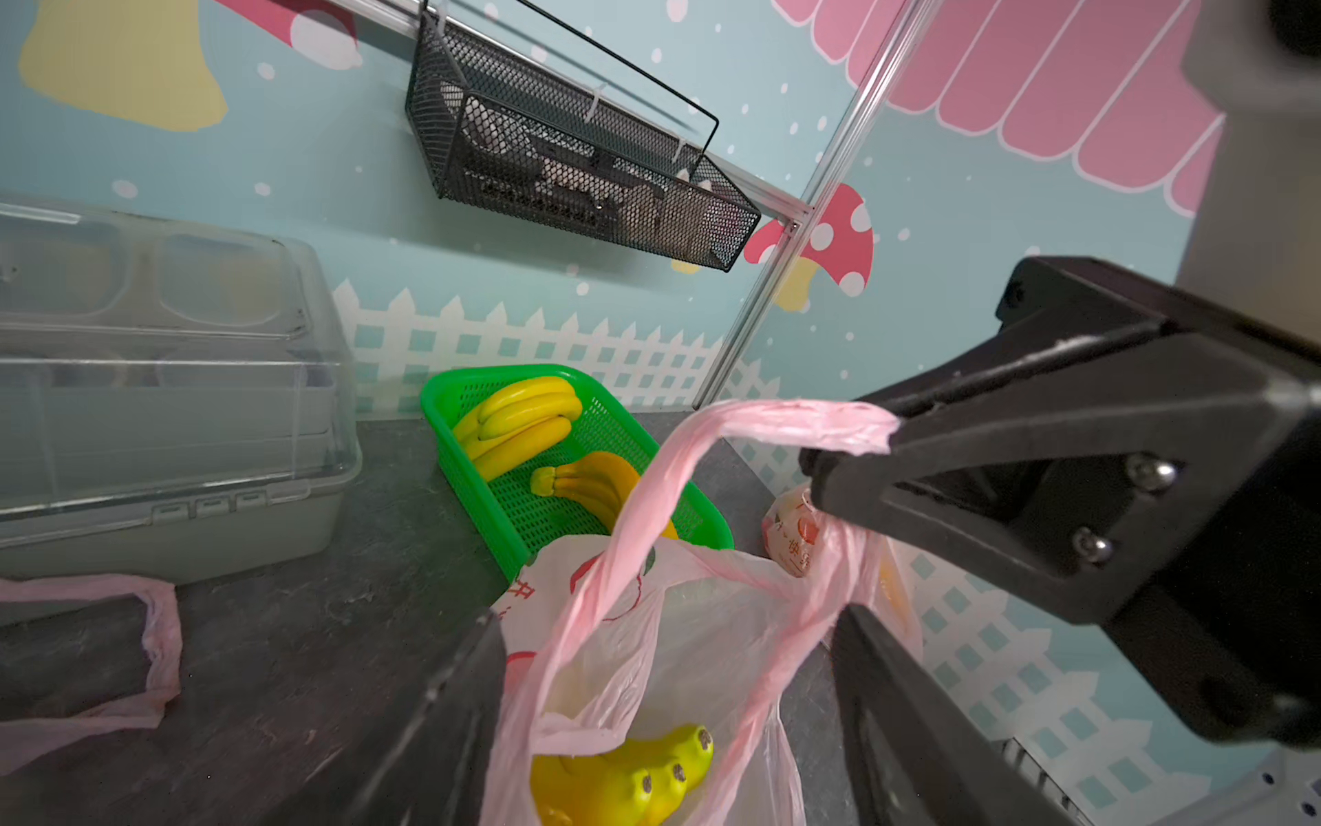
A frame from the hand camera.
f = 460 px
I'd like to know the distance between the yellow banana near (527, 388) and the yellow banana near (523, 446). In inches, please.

About 2.7 inches.

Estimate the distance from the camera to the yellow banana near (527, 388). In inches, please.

About 23.2 inches.

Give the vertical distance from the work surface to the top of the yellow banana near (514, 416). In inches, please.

About 4.2 inches.

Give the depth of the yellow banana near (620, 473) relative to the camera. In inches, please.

About 22.0 inches.

